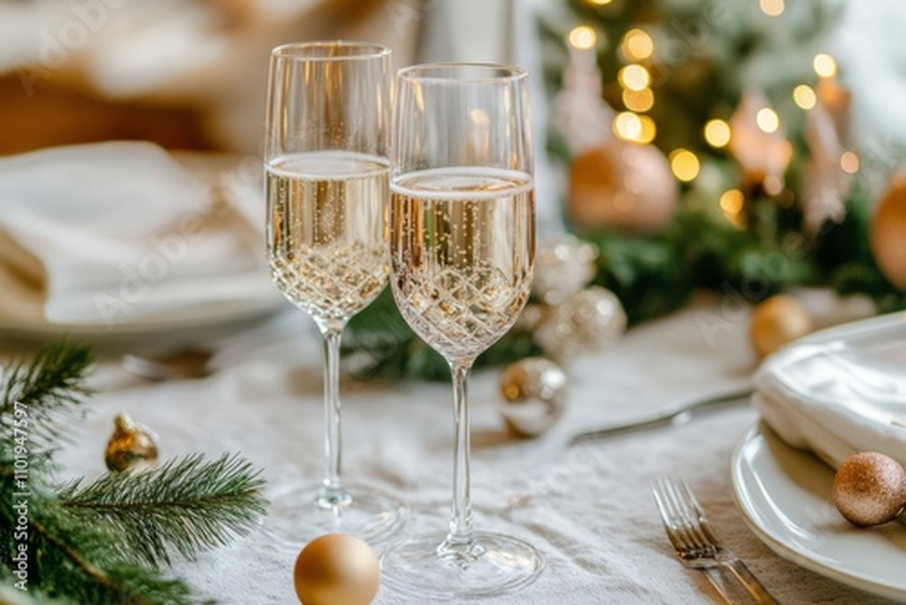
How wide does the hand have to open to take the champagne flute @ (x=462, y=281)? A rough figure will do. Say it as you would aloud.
fifty-eight millimetres
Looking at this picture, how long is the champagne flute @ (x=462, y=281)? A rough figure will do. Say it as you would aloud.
two hundred twenty-nine millimetres
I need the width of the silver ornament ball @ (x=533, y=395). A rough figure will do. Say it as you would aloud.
thirty-five millimetres
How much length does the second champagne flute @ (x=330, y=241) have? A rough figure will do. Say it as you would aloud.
two hundred twenty-seven millimetres
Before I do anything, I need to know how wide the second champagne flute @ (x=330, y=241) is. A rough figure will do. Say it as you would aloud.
fifty-four millimetres
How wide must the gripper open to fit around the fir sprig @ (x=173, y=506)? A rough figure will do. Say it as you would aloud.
forty-six millimetres
